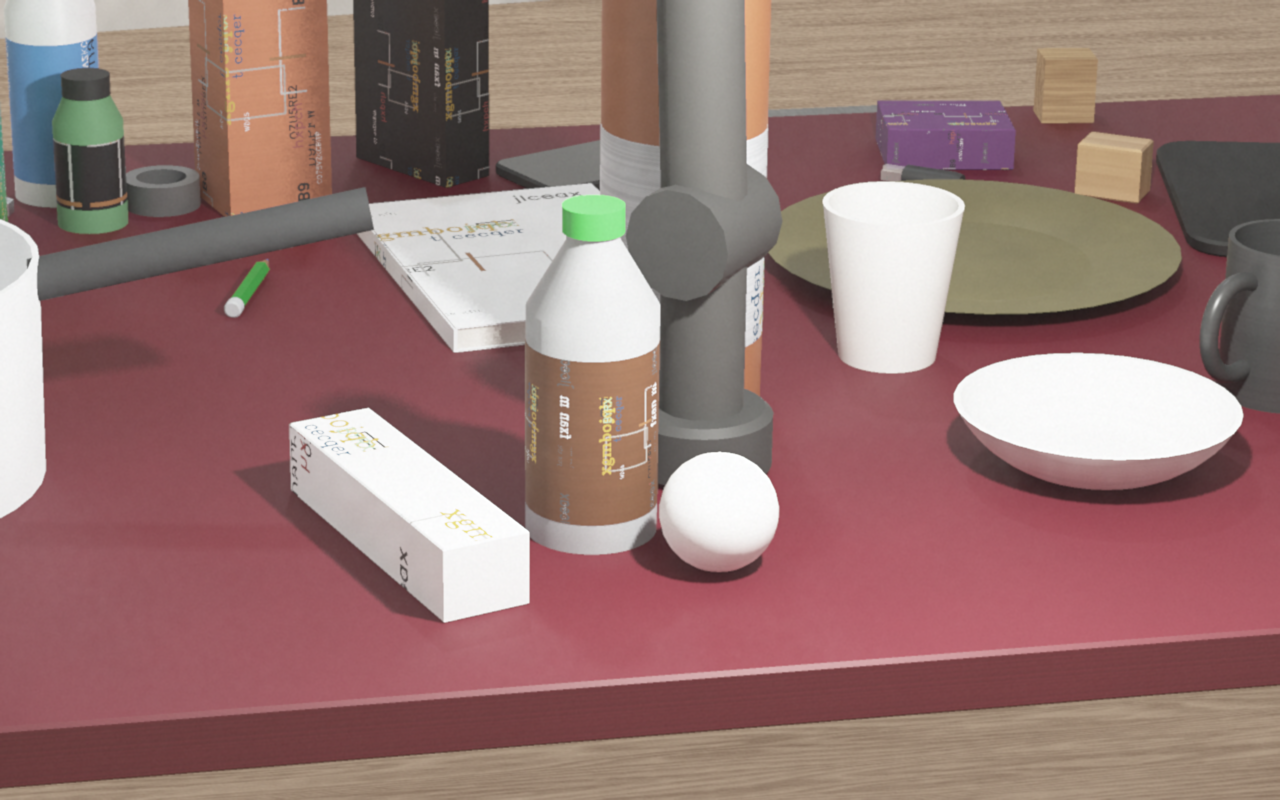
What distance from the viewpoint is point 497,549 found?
144.9 centimetres

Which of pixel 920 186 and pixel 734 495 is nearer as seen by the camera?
pixel 734 495

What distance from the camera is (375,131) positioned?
6.864ft

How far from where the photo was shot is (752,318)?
1675 millimetres

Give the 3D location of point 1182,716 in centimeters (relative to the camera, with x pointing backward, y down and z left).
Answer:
(-298.9, 30.0, -51.5)

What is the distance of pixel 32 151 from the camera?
6.552 feet

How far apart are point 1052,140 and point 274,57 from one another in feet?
1.825

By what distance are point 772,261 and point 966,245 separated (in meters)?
0.123

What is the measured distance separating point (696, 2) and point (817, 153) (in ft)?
2.073

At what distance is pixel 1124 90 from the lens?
16.395ft

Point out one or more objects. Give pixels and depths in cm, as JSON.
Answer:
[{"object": "bottle", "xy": [89, 155], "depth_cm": 194.2}, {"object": "ball", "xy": [718, 512], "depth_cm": 147.2}]

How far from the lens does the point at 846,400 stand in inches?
67.50

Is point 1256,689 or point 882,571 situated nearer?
point 882,571

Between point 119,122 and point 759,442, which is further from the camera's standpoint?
point 119,122

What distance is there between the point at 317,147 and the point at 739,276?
0.501 m

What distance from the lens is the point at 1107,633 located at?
1.448m

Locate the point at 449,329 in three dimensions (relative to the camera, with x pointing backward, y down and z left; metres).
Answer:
(-1.779, -0.040, 0.108)

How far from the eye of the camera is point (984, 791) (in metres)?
2.847
